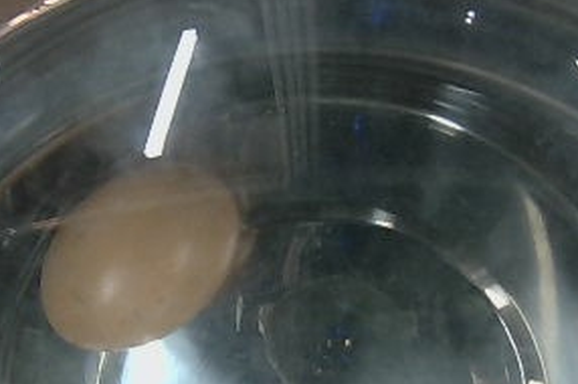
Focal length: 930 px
Q1. From the camera's view, which of the two is not the leftmost: the lid near x=457, y=219 or the egg near x=138, y=259? Answer in JSON.
A1. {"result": "the lid"}

Q2. Looking from the camera, should the label 'the lid near x=457, y=219 is on the left of the egg near x=138, y=259' be rejected? Answer in JSON.
A2. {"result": "yes"}

